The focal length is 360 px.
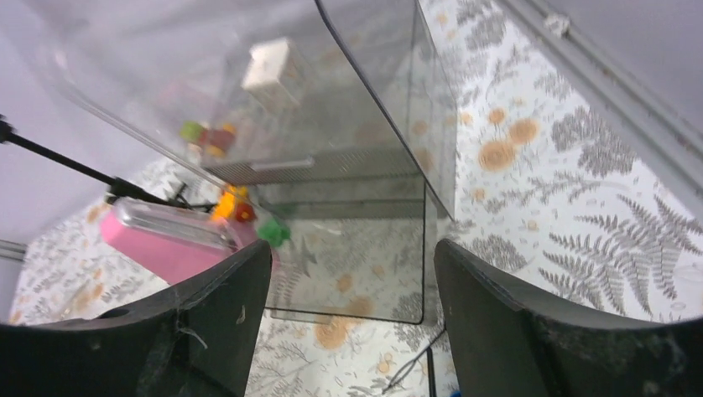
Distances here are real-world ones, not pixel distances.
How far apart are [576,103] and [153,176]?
2.409 ft

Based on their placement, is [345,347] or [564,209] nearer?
[564,209]

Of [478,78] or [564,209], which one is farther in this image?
[478,78]

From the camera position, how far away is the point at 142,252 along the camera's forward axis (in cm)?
37.2

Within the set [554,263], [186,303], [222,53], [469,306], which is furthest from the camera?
[554,263]

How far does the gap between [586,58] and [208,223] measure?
0.519 metres

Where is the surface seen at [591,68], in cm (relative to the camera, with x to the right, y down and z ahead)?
(29.4, -16.0, 43.9)

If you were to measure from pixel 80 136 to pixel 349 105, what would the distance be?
64.5 centimetres

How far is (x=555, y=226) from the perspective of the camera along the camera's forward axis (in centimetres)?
36.0

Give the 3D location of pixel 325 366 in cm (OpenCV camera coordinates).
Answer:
(-3.0, 19.1, 40.8)

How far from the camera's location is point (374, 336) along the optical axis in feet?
1.304

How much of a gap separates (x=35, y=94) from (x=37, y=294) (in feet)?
1.388

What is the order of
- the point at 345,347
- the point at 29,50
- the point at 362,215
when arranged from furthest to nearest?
the point at 29,50 → the point at 362,215 → the point at 345,347

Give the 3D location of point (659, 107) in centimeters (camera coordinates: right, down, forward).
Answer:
(33.5, -9.9, 38.8)

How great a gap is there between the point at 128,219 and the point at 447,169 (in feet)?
1.094

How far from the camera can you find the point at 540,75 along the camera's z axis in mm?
435

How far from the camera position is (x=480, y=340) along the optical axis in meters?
0.095

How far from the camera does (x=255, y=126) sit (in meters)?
0.350

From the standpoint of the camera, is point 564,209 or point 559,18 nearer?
point 564,209

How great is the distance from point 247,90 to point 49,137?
592 millimetres

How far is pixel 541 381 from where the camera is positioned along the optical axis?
6.4 cm

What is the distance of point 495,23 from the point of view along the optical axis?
500 mm

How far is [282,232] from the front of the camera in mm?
496
